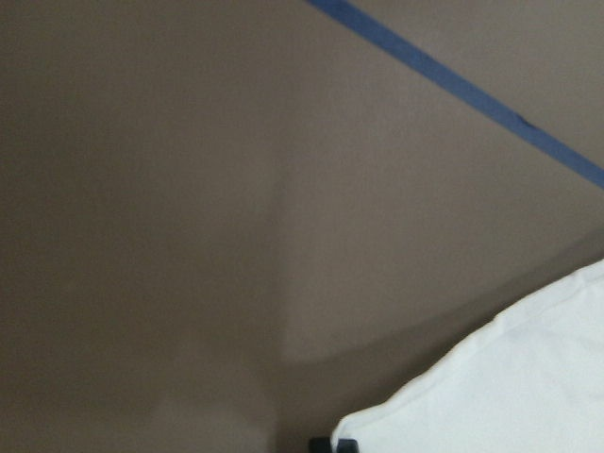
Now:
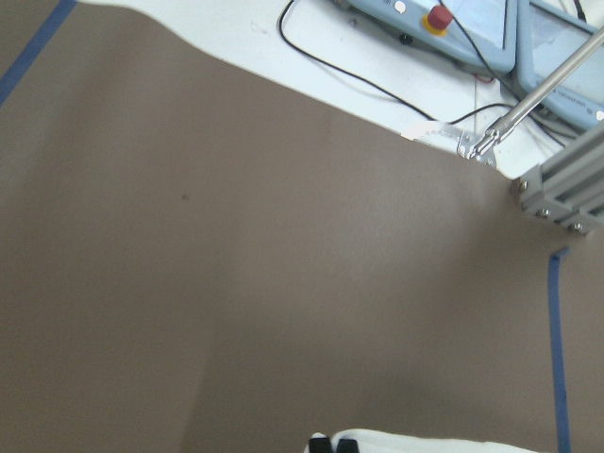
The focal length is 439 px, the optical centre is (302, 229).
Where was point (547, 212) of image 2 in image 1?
out of view
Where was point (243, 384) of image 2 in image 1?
out of view
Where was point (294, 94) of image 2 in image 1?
out of view
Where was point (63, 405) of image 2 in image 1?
out of view
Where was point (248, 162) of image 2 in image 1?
out of view
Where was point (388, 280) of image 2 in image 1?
out of view
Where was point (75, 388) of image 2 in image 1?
out of view
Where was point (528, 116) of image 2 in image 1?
out of view
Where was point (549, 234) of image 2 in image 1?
out of view
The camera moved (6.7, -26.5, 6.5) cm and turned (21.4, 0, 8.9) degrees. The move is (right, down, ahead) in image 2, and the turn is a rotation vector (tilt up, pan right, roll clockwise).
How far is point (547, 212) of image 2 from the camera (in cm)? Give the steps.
Same point in image 1: out of view, so can't triangulate
Depth by eye ~ 34.8 cm
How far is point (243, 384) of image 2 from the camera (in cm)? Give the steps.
Same point in image 1: out of view, so can't triangulate
Depth by eye ~ 23.4 cm
